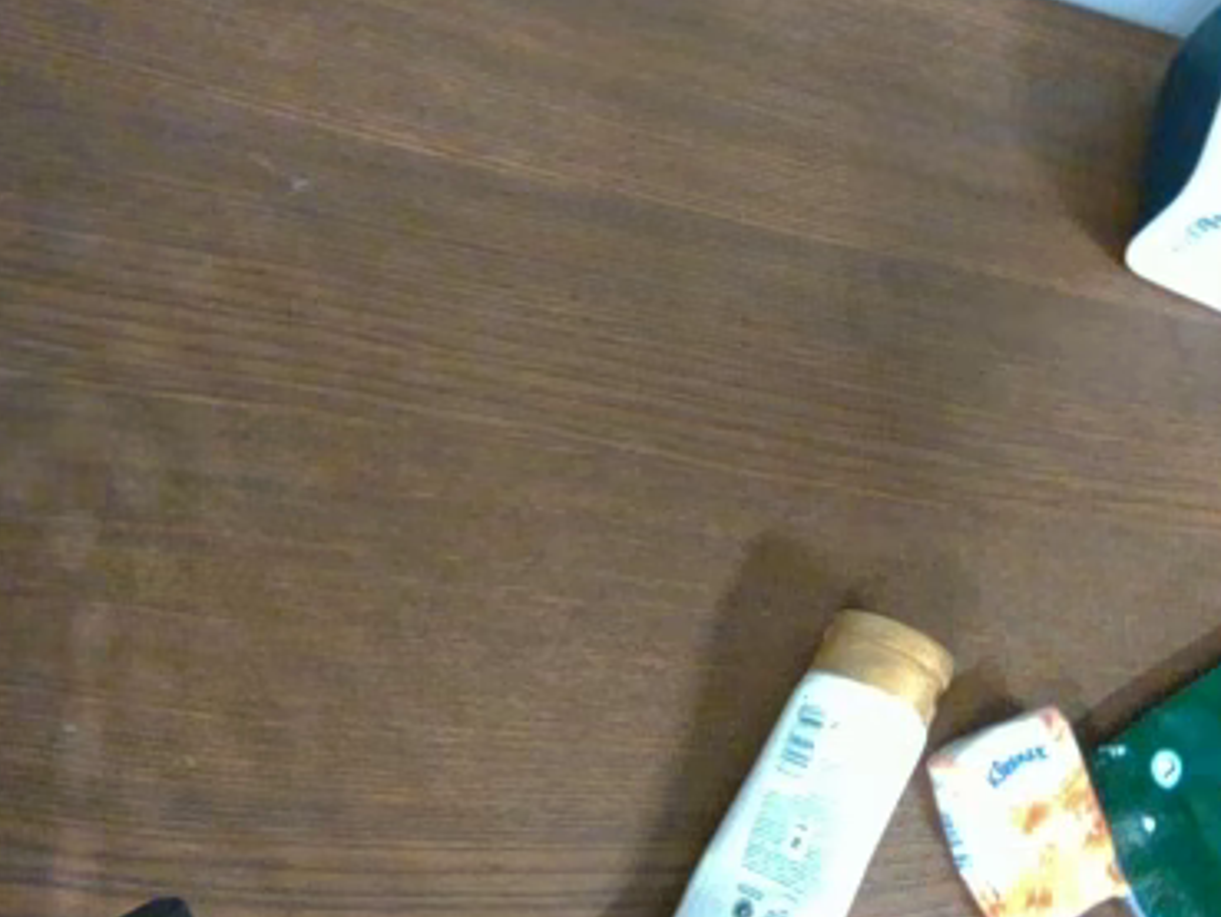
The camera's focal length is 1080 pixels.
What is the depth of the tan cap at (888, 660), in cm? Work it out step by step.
Physical size ≈ 4.6 cm
Edge pixels: (827, 629), (945, 689)
Size in pixels = √((945 − 827)² + (689 − 629)²) = 132 px
Distance = focal length × physical size / size in pixels = 1080 × 4.6 / 132 = 37.6 cm
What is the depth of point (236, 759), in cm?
34.2
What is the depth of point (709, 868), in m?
0.368
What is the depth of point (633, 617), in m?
0.390
